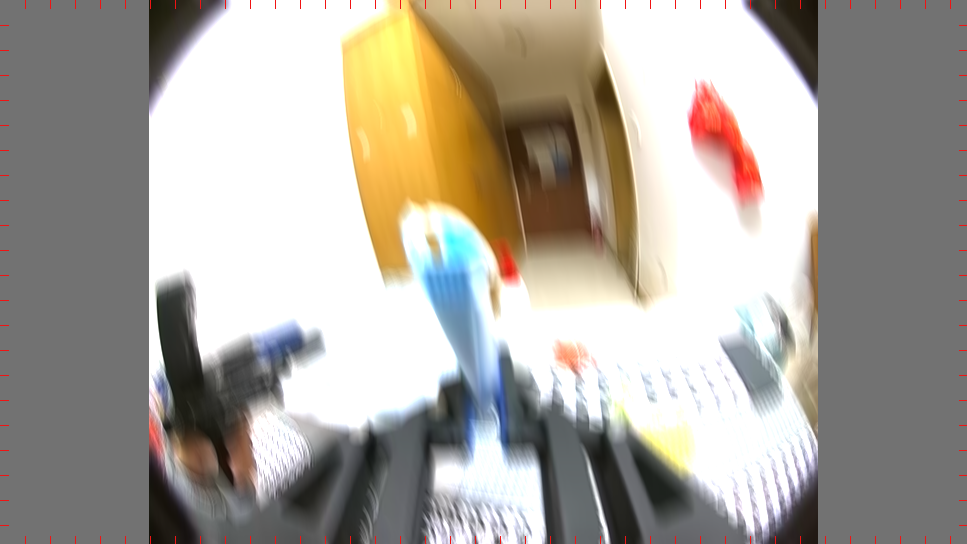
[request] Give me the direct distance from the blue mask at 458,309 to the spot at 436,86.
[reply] About 1.85 m.
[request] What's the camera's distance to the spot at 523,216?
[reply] About 3.78 m.
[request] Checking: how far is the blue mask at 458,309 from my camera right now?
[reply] About 0.06 m.
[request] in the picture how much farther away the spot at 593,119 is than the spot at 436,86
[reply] About 1.06 m.
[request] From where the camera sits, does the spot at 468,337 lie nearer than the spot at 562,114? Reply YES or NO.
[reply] YES.
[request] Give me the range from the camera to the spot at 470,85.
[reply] About 1.98 m.
